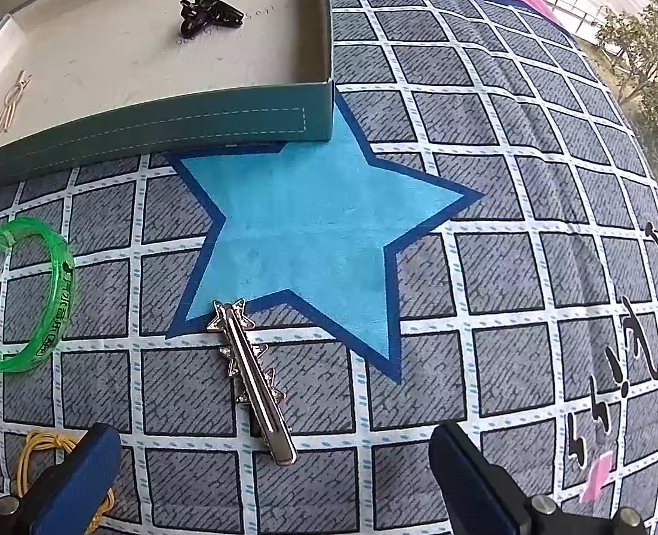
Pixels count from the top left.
- extra depth of the point at x=60, y=76 over the point at x=103, y=155 (inches): 1.0
- camera range to the point at x=549, y=431 (inches): 4.7
- the silver star hair clip distance from viewpoint (inches): 4.7
